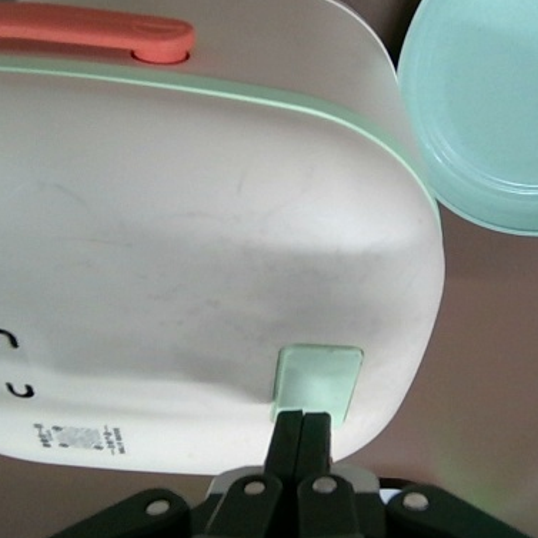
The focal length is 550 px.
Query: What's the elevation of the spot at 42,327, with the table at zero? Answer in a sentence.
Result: It's 7.2 inches up.
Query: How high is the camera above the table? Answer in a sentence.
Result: It's 11.4 inches up.
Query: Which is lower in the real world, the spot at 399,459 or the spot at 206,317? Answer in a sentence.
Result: It's the spot at 399,459.
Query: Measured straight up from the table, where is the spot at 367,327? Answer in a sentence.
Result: It's 7.2 inches up.
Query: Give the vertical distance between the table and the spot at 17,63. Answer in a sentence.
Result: Its height is 5.9 inches.
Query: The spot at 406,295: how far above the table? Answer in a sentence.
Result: It's 7.0 inches up.
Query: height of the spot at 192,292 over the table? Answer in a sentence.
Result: It's 7.2 inches up.
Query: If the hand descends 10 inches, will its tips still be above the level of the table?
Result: No.
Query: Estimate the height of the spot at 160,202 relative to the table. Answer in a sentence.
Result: Its height is 7.0 inches.
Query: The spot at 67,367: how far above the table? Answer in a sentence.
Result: It's 7.3 inches up.
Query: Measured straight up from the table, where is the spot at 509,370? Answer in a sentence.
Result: Its height is 0.0 inches.
